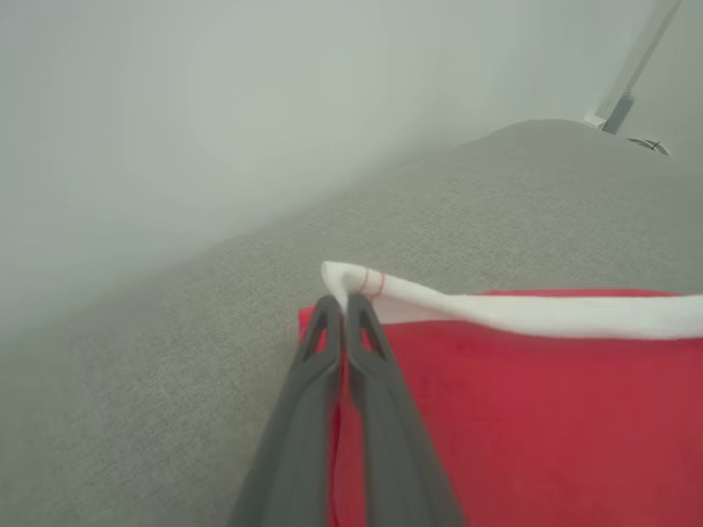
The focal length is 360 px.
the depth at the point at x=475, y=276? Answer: The camera is 24.0 cm from the point at x=475, y=276.
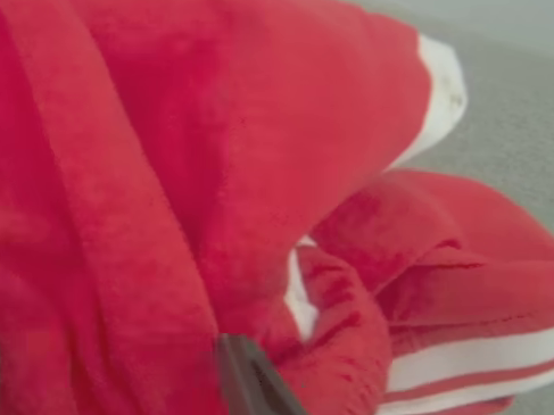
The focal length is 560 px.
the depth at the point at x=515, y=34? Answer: The camera is 54.6 cm from the point at x=515, y=34.
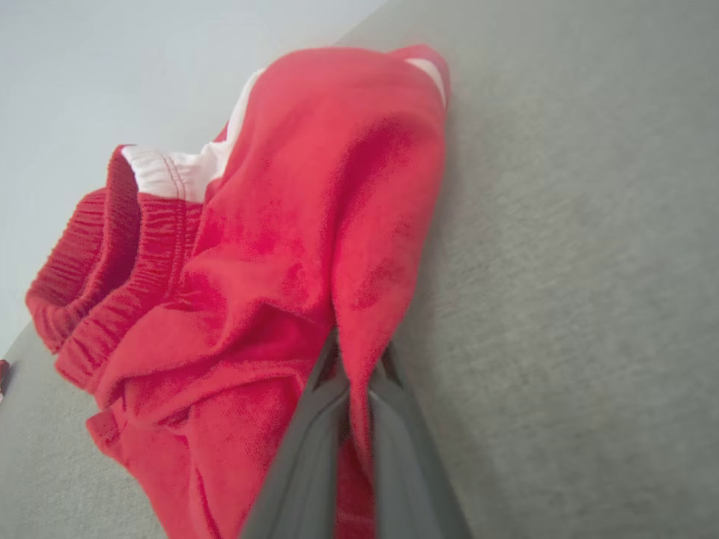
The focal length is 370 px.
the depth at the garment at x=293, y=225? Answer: The camera is 11.0 cm from the garment at x=293, y=225.
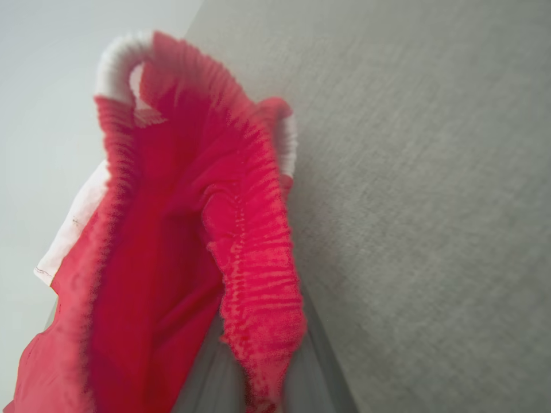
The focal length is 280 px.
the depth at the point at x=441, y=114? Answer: The camera is 8.5 cm from the point at x=441, y=114.
